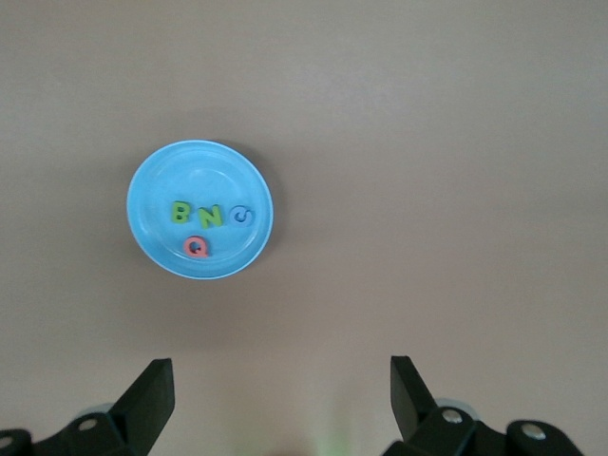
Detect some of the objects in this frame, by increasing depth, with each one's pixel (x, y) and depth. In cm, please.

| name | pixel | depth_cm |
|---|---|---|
| blue plate | [199, 209] | 52.0 |
| green letter | [205, 217] | 52.1 |
| green letter | [180, 211] | 52.2 |

